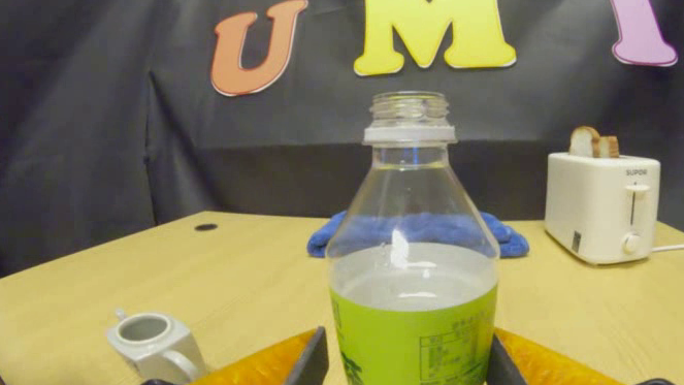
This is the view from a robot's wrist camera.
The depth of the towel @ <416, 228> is 109 millimetres.
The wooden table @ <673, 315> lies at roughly 182 millimetres from the camera.
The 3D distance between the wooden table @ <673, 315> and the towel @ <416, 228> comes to 336 millimetres.
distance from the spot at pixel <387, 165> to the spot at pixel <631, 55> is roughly 706 millimetres
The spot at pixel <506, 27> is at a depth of 562 millimetres.
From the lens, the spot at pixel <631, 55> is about 421 millimetres away.
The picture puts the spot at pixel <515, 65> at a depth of 567 millimetres.
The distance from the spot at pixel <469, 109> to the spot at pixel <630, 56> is 392 millimetres.
